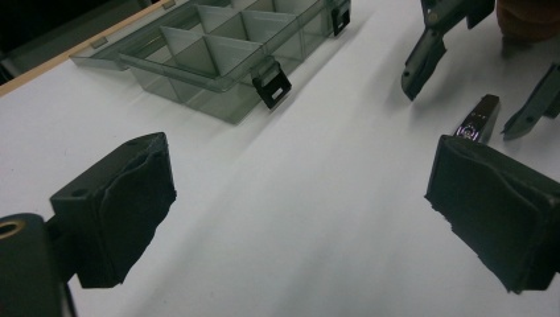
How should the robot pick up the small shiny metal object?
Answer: Grip it gently by its sides
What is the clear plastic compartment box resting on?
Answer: The table
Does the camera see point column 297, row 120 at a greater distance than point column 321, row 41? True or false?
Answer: false
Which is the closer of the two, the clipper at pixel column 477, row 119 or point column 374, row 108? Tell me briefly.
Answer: Looks like the clipper at pixel column 477, row 119.
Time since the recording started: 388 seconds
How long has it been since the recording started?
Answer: It has been 388 seconds since the recording started.
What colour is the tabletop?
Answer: White
